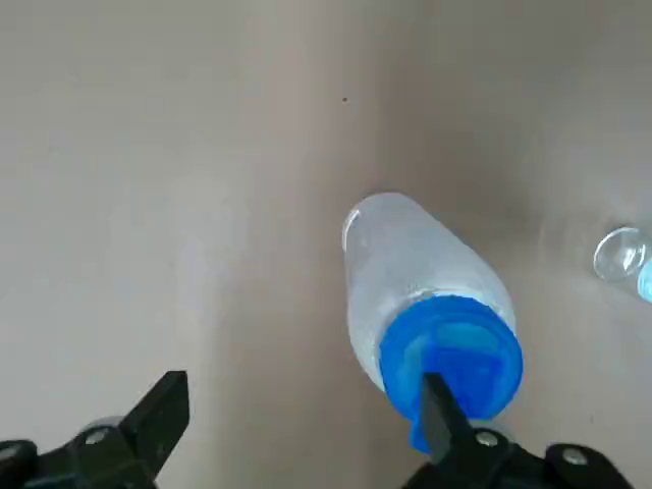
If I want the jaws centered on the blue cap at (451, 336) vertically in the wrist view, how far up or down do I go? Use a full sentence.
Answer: In the gripper frame, the vertical correction needed to align with the blue cap is 1.9 cm up.
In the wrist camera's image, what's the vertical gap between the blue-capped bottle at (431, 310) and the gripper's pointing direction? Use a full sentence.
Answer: Seen from the wrist camera, the blue-capped bottle at (431, 310) sits off the gripper axis vertically, at 2.8 cm up.
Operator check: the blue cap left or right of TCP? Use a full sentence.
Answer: The lateral correction needed for the blue cap is to the right.
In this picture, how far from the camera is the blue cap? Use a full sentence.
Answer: The distance from the camera to the blue cap comes out to 14.8 cm.
